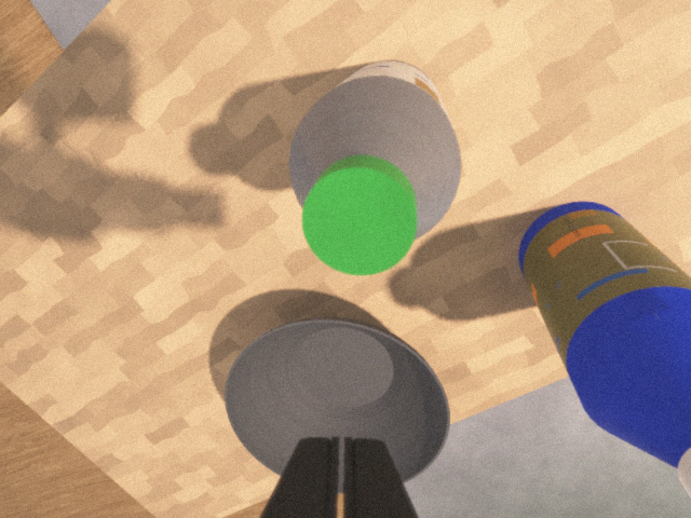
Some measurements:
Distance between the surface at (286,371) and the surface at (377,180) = 266 millimetres
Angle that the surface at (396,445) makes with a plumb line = 37 degrees
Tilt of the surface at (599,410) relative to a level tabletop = 61 degrees
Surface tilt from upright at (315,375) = 90 degrees
